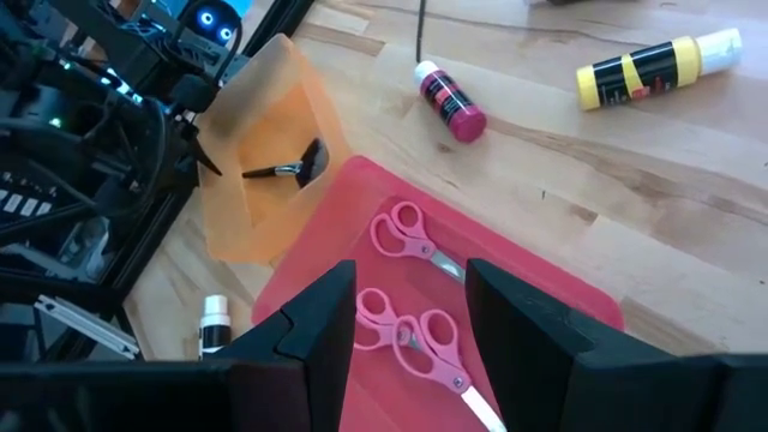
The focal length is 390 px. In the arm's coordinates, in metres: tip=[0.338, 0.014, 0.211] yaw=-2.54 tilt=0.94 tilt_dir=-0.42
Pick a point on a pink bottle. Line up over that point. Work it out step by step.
Pink bottle: pixel (457, 109)
Where the gripper would land: (579, 338)
Offset right in the picture ≈ -0.059 m
Offset up in the picture ≈ 0.198 m
Picture right, in the arm's axes = (cos(yaw), sin(yaw)) = (cos(-2.54), sin(-2.54)) = (-0.824, -0.566)
Picture up, in the arm's axes = (-sin(yaw), cos(yaw)) = (0.566, -0.824)
Move = offset right · picture right + offset up · picture up = -0.059 · (-0.824, -0.566) + 0.198 · (0.566, -0.824) = (0.161, -0.130) m
Target = tip + move = (0.338, 0.014) + (0.161, -0.130) = (0.499, -0.116) m
Distance to move = √(0.161² + (-0.130)²) = 0.207 m
Already lined up (within 0.02 m)? 0.207 ≥ 0.02, so no
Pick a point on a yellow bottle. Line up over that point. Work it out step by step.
Yellow bottle: pixel (665, 66)
Where the gripper would land: (579, 338)
Offset right in the picture ≈ 0.094 m
Offset up in the picture ≈ 0.177 m
Picture right, in the arm's axes = (cos(yaw), sin(yaw)) = (cos(-2.54), sin(-2.54)) = (-0.824, -0.566)
Picture up, in the arm's axes = (-sin(yaw), cos(yaw)) = (0.566, -0.824)
Move = offset right · picture right + offset up · picture up = 0.094 · (-0.824, -0.566) + 0.177 · (0.566, -0.824) = (0.023, -0.199) m
Target = tip + move = (0.338, 0.014) + (0.023, -0.199) = (0.361, -0.185) m
Distance to move = √(0.023² + (-0.199)²) = 0.200 m
Already lined up (within 0.02 m)? 0.200 ≥ 0.02, so no
